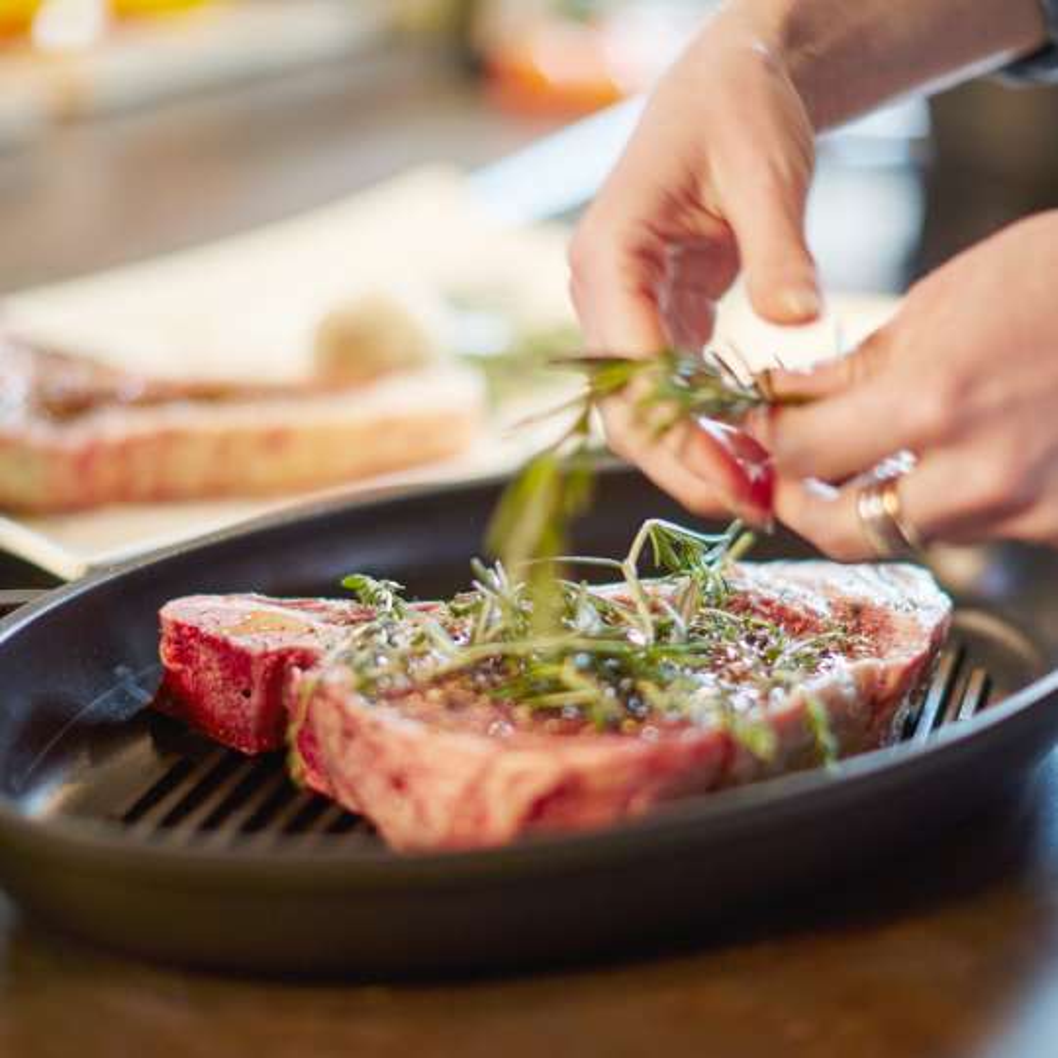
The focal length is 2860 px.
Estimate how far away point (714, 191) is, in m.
0.823
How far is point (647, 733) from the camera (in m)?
0.727
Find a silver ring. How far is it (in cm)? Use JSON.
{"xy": [886, 520], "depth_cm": 72.4}
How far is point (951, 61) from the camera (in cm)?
94.6
